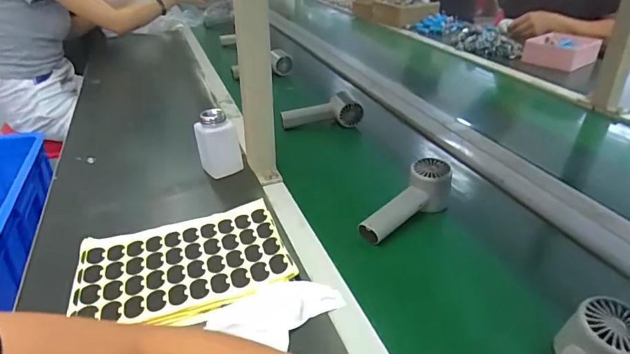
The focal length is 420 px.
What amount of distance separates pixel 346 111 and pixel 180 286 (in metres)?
0.48

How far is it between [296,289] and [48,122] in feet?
4.21

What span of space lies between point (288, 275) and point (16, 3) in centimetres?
128.8

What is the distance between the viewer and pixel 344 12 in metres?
2.12

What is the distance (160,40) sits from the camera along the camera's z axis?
1519 mm

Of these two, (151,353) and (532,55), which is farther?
(532,55)

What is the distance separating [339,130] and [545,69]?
729 millimetres

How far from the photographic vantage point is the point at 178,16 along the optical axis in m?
1.68

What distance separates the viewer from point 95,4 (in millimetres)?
1240

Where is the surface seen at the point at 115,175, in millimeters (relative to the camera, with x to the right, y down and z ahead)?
(-341, -2, 723)

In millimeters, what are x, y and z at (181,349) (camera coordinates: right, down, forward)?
(-84, 109, 267)

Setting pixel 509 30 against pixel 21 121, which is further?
pixel 509 30

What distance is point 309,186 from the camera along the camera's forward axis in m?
1.06

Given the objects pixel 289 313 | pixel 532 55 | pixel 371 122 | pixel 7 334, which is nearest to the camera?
pixel 7 334

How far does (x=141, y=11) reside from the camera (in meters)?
1.22

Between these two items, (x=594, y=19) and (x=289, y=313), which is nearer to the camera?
(x=289, y=313)

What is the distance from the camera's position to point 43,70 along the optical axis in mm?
1354

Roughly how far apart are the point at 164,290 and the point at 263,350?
0.692ft

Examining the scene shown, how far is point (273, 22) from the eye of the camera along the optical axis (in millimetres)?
1718

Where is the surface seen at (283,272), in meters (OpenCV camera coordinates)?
(-0.034, 0.104, 0.460)

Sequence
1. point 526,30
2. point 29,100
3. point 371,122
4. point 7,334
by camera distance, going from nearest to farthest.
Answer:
point 7,334 → point 371,122 → point 29,100 → point 526,30

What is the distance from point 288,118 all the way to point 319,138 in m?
0.10

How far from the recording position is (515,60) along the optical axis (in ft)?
4.05
